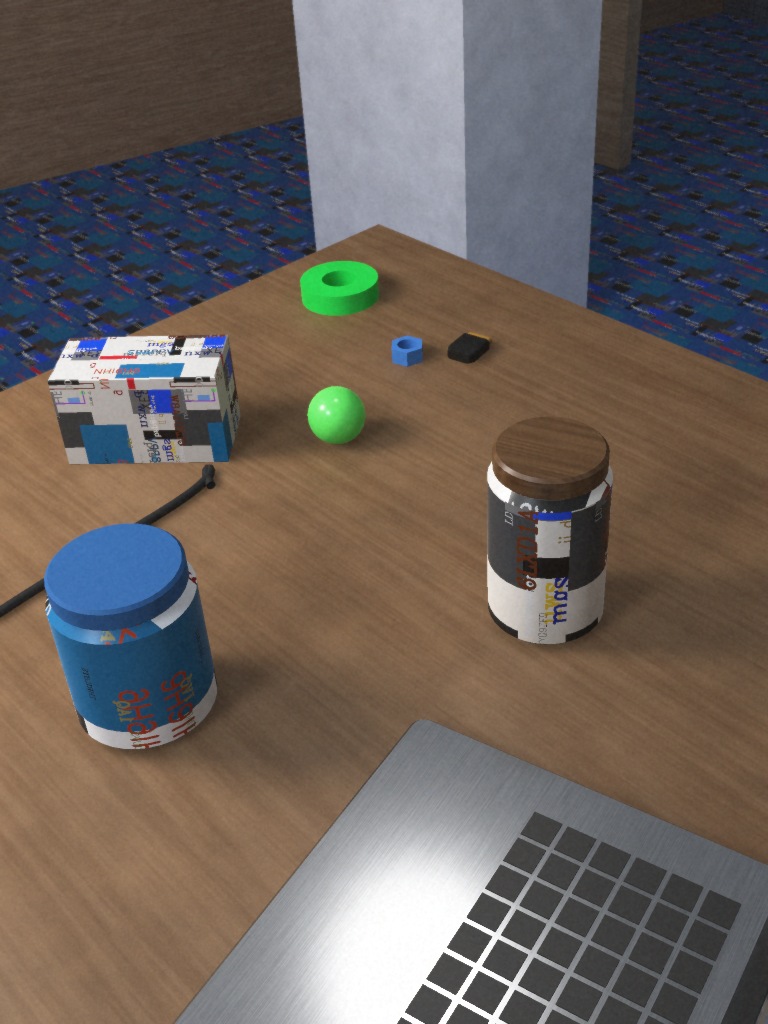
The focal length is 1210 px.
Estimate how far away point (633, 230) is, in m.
2.830
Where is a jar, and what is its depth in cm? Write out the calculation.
Location: (548, 529)
Endpoints: (550, 417), (550, 643)
Apparent span = 643 - 417 = 226 px
True span ≈ 13.8 cm
Distance = focal length · true span / apparent span = 1210 · 13.8 / 226 = 73.9 cm
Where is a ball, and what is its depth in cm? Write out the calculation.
Location: (336, 415)
Endpoints: (337, 386), (337, 443)
Apparent span = 443 - 386 = 57 px
True span ≈ 4.3 cm
Distance = focal length · true span / apparent span = 1210 · 4.3 / 57 = 91.3 cm
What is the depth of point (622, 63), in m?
2.948
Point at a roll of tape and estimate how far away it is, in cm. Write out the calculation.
Location: (339, 288)
Endpoints: (301, 291), (377, 284)
Apparent span = √((377 - 301)² + (291 - 284)²) = 76 px
True span ≈ 7.0 cm
Distance = focal length · true span / apparent span = 1210 · 7.0 / 76 = 111.4 cm
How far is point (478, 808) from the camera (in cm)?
64.1
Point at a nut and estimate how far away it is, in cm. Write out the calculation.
Location: (407, 351)
Endpoints: (392, 351), (422, 351)
Apparent span = 422 - 392 = 30 px
True span ≈ 2.5 cm
Distance = focal length · true span / apparent span = 1210 · 2.5 / 30 = 100.8 cm
